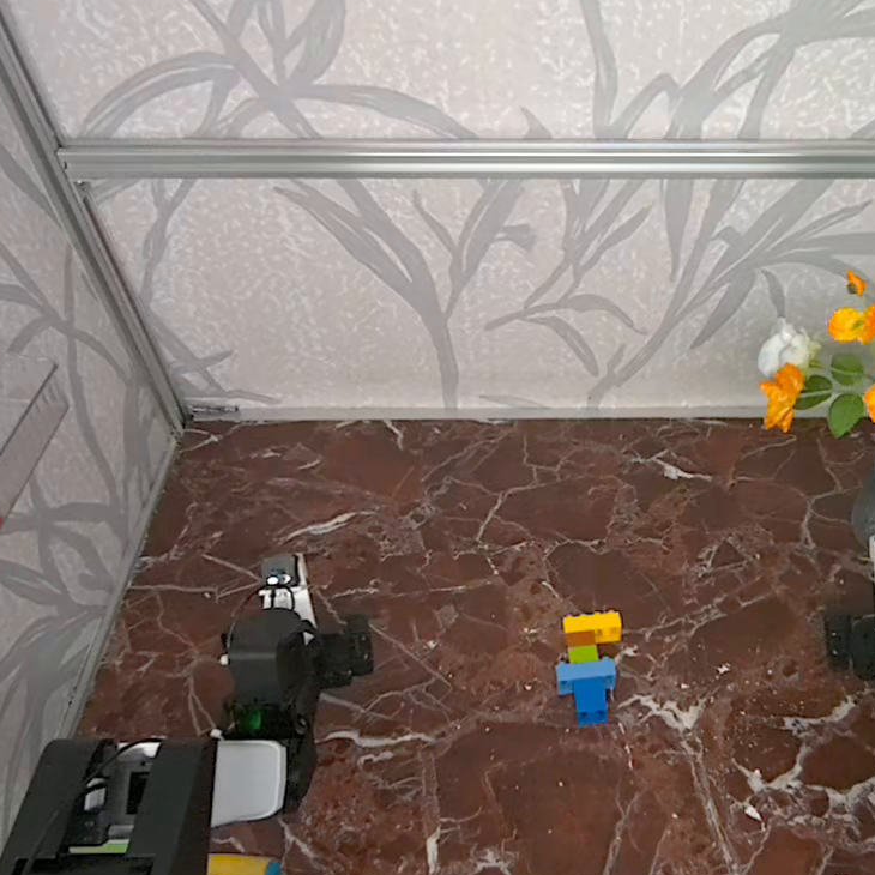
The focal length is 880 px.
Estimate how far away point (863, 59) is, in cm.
90.5
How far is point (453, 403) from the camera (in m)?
1.266
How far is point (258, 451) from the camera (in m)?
1.193
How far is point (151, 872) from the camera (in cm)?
46.1
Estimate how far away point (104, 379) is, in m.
1.102
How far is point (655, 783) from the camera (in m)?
0.903
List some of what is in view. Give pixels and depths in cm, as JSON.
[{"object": "yellow long lego brick", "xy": [603, 627], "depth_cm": 99.4}]
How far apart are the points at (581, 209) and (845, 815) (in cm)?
72.2
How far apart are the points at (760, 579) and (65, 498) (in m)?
0.817
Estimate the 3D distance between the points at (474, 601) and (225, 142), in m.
0.580
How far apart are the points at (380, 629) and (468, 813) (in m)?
0.240
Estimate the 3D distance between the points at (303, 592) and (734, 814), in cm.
47.8
